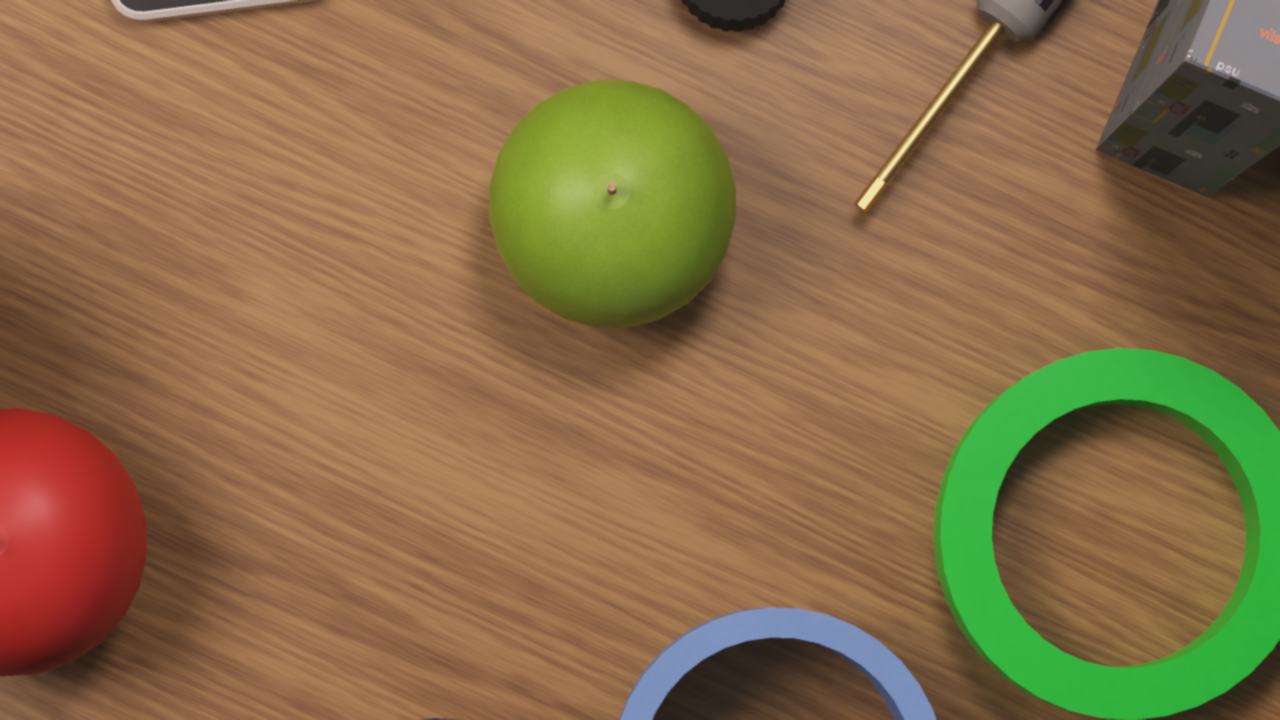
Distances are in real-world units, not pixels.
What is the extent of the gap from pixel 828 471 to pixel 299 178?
0.18 meters

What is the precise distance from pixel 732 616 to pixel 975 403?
0.348 feet

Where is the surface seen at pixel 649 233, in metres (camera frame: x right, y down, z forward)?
(0.003, -0.035, 0.961)

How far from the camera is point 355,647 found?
1.01 metres

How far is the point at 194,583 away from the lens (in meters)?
1.02

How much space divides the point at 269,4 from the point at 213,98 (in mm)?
32

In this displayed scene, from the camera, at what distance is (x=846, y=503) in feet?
3.34

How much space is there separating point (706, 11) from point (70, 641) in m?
0.25

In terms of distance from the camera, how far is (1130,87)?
0.99m

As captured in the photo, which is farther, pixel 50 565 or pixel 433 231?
pixel 433 231

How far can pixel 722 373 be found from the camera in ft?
3.35

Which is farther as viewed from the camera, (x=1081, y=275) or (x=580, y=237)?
(x=1081, y=275)

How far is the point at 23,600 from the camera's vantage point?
0.95m

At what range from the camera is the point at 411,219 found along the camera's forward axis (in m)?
1.02

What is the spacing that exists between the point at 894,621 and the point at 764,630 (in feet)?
0.20

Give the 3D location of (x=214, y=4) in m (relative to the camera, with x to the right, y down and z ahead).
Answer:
(-0.123, -0.103, 1.020)

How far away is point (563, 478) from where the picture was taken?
101.8cm

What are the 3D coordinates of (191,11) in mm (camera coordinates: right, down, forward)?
(-130, -101, 1021)

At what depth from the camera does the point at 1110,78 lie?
3.369 feet

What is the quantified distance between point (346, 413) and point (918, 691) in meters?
0.19
